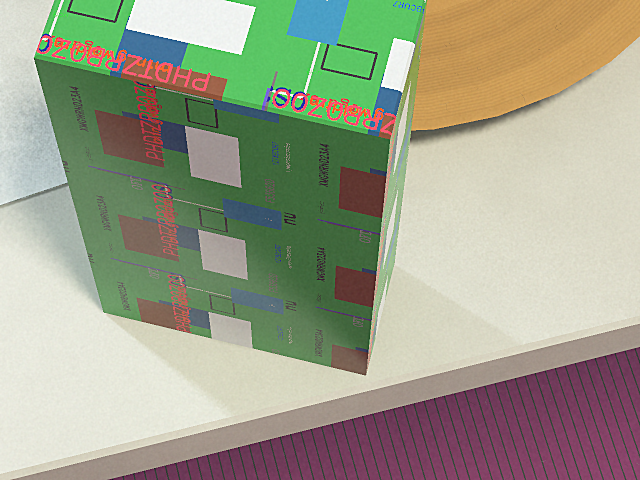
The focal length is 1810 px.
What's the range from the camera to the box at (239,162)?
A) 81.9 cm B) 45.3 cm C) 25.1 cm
B)
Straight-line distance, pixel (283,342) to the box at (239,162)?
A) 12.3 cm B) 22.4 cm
A)
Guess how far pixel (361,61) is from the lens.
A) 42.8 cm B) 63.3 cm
A)
